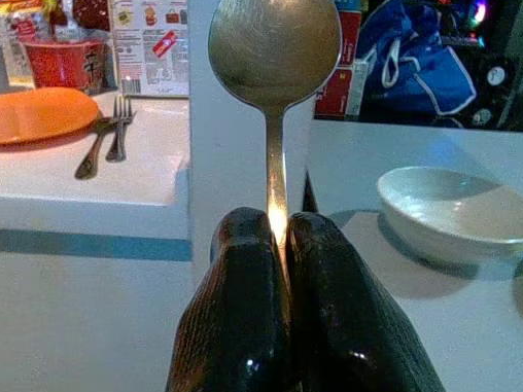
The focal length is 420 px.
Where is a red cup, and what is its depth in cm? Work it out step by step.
Position in the image: (74, 65)
Edges: (64, 42), (64, 86)
Size in pixels = 86 - 42 = 44 px
Real size ~ 6.4 cm
Depth = focal length * real size / size in pixels = 420 * 6.4 / 44 = 61.1 cm
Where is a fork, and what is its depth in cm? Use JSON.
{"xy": [123, 113], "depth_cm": 56.2}
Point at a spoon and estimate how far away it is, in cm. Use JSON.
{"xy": [276, 29], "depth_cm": 12.5}
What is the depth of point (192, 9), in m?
0.282
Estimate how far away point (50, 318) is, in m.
0.429
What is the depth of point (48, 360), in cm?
46.2
